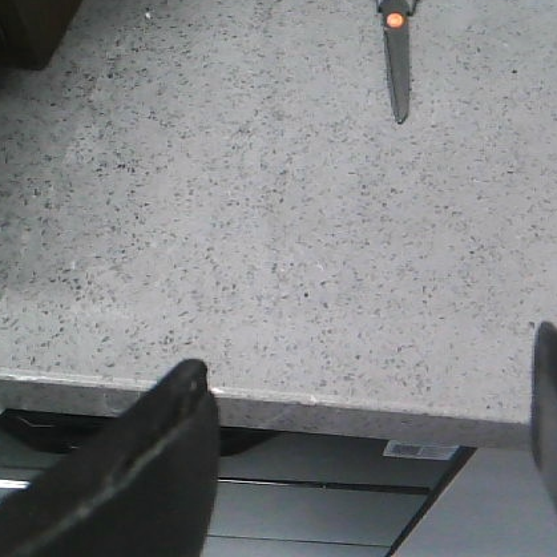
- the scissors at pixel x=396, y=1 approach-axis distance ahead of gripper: 33.6 cm
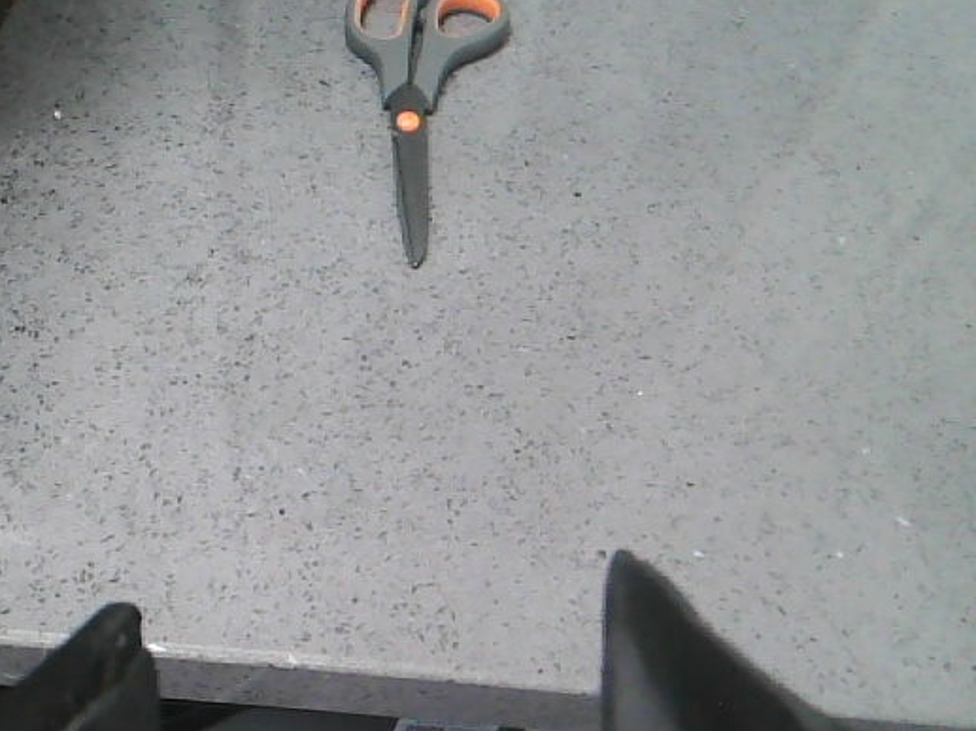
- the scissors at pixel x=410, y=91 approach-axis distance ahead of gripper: 33.9 cm
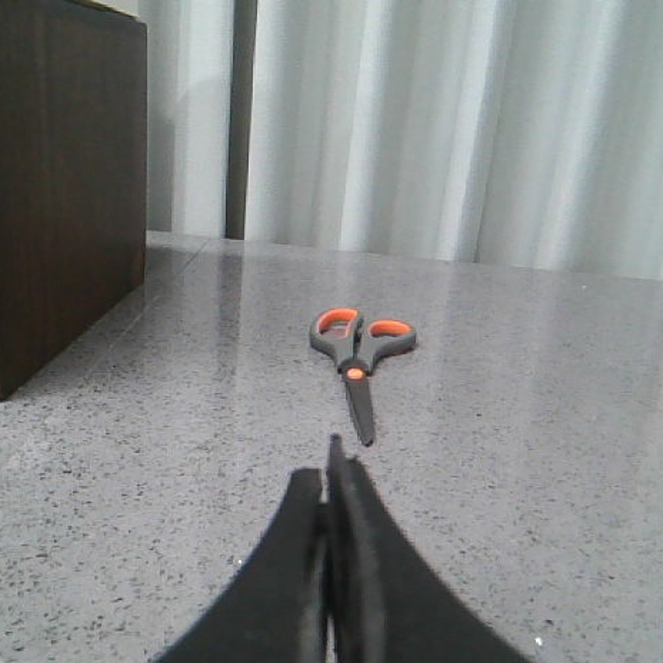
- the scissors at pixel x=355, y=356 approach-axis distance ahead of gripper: 34.1 cm
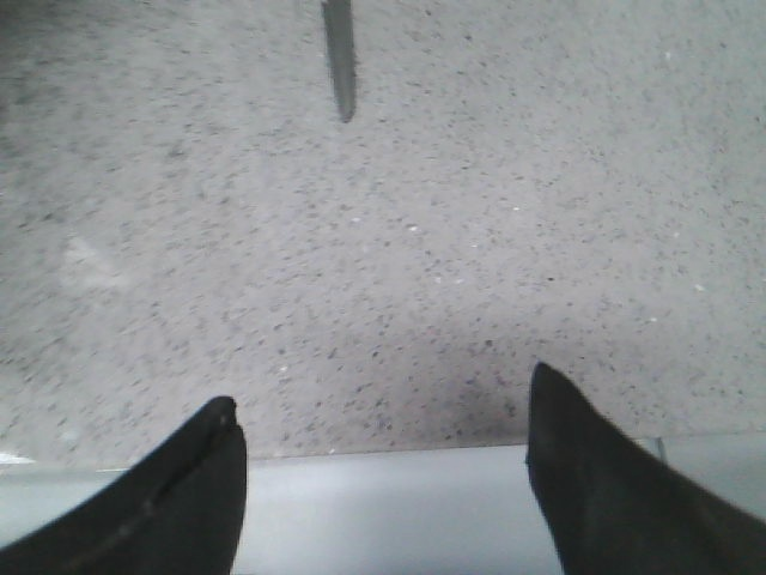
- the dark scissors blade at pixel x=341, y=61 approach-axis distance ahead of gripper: 23.6 cm
